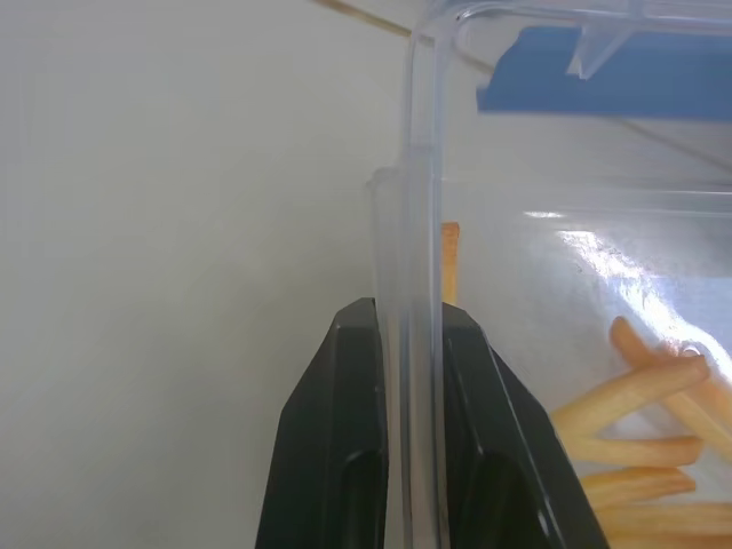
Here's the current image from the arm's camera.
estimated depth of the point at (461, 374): 6.9cm
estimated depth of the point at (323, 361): 7.2cm
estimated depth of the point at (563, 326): 13.7cm
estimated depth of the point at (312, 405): 6.6cm
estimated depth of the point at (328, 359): 7.2cm
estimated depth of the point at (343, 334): 7.5cm
